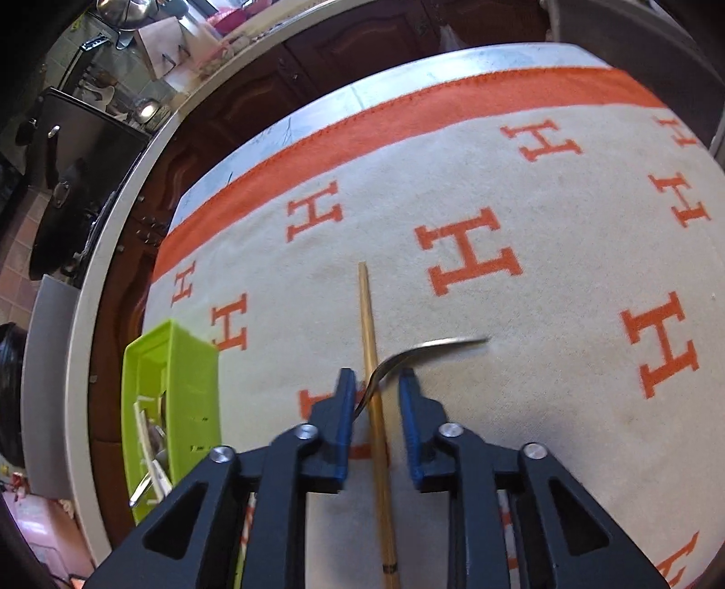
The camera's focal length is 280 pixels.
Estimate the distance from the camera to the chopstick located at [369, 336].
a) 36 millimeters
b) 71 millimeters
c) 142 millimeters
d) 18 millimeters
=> c)
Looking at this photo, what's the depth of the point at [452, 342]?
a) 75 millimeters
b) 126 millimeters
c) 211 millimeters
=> b)
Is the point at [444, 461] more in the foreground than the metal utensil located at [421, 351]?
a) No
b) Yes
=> b)
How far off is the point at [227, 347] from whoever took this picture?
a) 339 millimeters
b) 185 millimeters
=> b)
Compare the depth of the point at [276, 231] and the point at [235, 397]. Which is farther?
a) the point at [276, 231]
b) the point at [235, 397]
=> a)
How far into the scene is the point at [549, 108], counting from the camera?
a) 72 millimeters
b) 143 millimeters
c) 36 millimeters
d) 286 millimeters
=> b)
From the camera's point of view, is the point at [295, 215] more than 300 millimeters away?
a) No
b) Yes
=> a)
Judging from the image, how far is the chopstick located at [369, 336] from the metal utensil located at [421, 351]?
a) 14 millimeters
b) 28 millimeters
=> b)
